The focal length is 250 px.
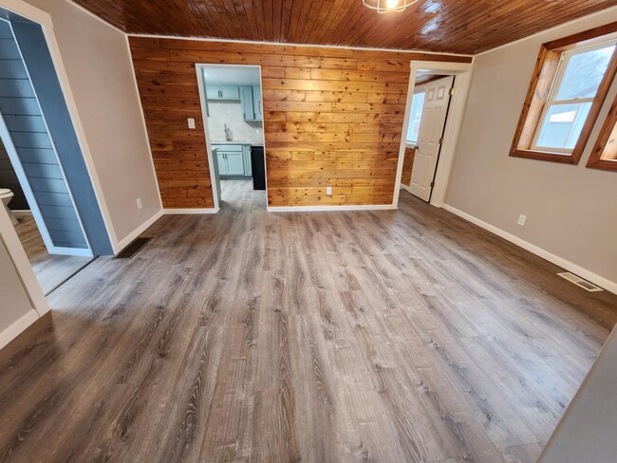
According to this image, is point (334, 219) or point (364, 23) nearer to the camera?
point (364, 23)

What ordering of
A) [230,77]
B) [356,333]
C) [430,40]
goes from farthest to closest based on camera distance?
[230,77], [430,40], [356,333]

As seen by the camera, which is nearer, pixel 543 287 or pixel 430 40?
pixel 543 287

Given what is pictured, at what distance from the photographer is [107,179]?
105 inches

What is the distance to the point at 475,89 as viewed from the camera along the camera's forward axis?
3.70m

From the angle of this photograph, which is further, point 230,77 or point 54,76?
point 230,77

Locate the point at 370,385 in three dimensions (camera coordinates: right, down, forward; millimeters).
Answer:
(341, 845, 1395)

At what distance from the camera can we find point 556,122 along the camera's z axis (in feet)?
9.04

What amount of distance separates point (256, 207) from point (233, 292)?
2420 mm

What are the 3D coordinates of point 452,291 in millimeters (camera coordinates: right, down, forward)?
(1245, 522, 2203)

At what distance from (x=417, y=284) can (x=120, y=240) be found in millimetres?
3145

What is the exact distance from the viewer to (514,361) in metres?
1.55

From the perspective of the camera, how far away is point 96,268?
245 cm

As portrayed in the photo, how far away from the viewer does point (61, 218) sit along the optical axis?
2.55 m

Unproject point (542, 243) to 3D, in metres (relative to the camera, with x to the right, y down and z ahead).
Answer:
(2.58, 0.13, 2.80)

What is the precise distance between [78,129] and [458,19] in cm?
374

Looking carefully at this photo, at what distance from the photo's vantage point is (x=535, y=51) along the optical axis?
2799 millimetres

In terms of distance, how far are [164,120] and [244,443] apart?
12.7 ft

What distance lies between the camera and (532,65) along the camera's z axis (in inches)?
112

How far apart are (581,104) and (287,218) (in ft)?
11.3

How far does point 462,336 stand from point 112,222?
3.38 m

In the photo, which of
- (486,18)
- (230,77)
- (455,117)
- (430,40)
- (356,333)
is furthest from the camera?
(230,77)

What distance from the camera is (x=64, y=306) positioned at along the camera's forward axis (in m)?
1.92
